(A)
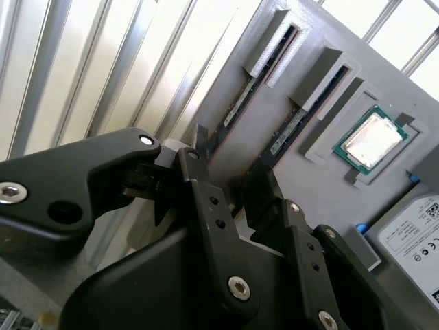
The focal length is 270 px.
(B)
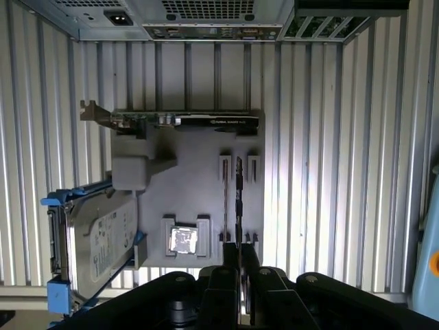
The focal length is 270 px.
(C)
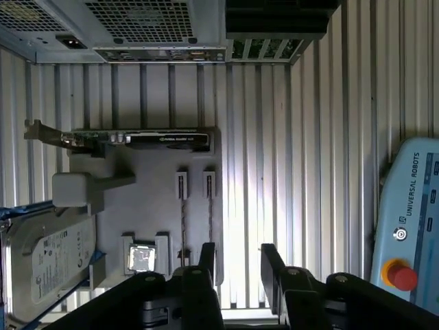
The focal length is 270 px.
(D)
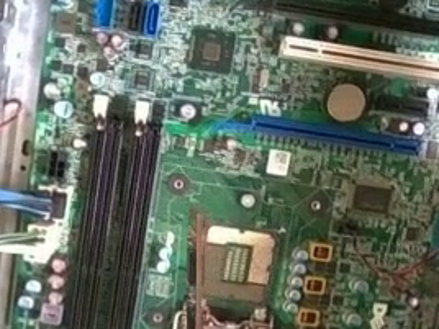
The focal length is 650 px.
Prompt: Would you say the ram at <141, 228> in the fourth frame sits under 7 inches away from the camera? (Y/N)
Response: N

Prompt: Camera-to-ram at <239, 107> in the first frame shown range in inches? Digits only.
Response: 6.2

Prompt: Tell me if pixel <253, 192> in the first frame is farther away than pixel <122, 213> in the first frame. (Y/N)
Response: N

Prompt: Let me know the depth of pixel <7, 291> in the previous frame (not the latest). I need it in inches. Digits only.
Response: 8.7

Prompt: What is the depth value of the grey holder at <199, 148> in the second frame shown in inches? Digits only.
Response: 14.1

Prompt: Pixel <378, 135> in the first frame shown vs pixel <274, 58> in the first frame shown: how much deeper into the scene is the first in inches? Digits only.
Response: 1.4

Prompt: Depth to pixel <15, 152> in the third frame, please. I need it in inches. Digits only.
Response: 14.4

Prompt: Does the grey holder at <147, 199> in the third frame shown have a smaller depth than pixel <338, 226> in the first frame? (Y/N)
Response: N

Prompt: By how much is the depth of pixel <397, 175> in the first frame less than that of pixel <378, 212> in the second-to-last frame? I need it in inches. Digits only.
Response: 6.7

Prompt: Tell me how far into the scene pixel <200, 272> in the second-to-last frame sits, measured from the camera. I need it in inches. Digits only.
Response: 4.3

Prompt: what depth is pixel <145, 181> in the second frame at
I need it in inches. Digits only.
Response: 9.0

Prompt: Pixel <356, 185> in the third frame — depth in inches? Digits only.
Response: 14.8

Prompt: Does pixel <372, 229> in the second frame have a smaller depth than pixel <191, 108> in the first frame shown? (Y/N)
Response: N

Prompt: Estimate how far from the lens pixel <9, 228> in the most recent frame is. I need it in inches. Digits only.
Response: 13.7

